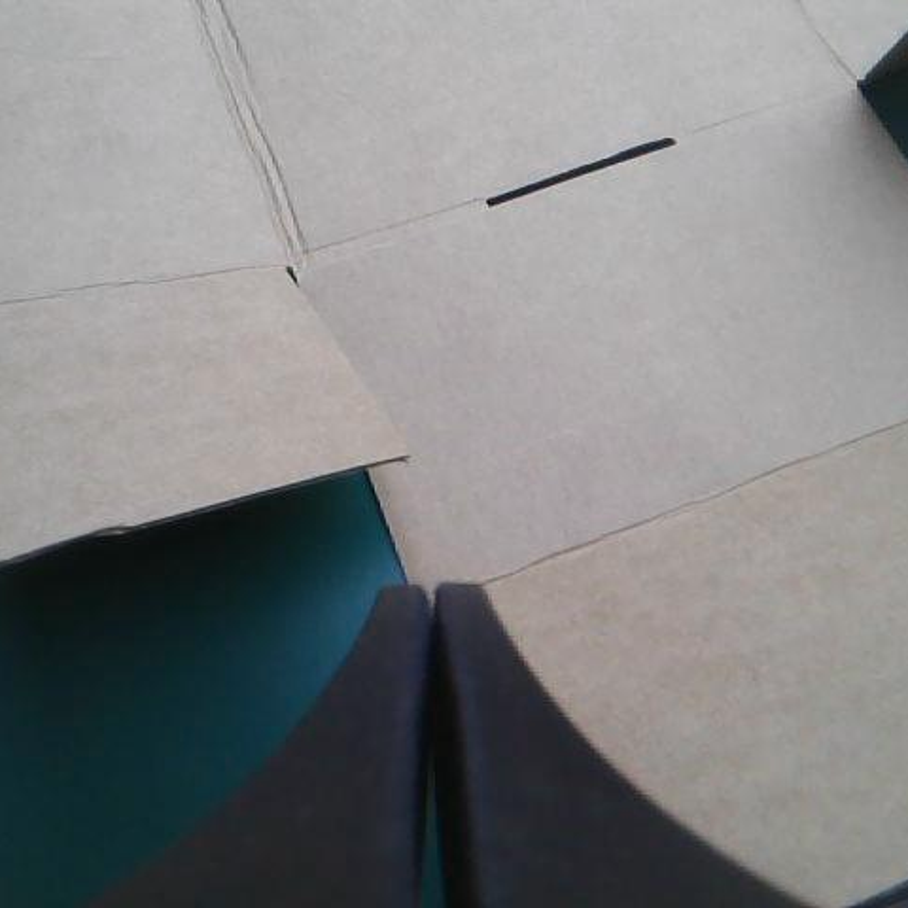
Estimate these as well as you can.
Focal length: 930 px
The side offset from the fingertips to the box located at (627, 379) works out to 0.05 m right.
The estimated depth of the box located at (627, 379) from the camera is 0.24 m.
